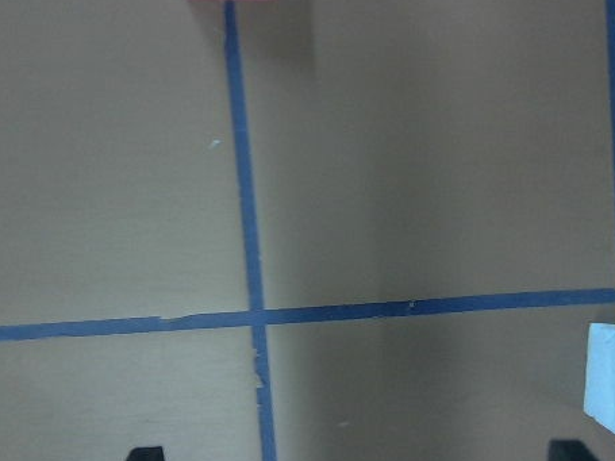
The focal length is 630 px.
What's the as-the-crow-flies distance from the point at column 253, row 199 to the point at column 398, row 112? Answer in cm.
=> Straight line: 10.6 centimetres.
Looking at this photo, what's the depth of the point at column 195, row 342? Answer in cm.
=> I'd estimate 40.5 centimetres.
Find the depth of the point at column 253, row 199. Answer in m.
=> 0.399 metres.
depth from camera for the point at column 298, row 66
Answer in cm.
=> 39.4 centimetres from the camera.
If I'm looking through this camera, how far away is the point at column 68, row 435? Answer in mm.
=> Somewhere near 409 millimetres.
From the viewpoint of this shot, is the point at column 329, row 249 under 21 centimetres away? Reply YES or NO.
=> NO
